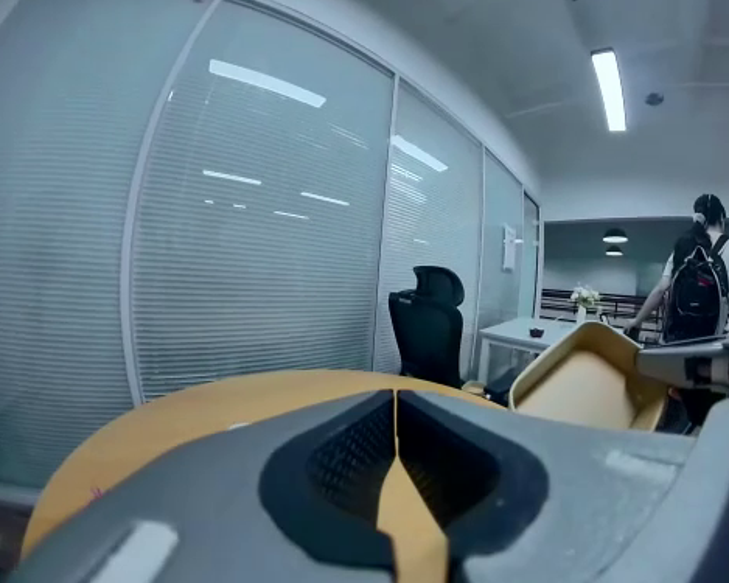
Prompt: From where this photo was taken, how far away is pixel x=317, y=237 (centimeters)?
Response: 98.1

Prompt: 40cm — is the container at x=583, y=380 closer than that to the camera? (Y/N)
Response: Y

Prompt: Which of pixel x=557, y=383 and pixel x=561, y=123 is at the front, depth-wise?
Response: pixel x=557, y=383

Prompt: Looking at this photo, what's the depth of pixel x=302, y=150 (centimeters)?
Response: 88.7

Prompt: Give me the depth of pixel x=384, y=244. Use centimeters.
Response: 116.6

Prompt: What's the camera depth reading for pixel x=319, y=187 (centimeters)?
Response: 95.3

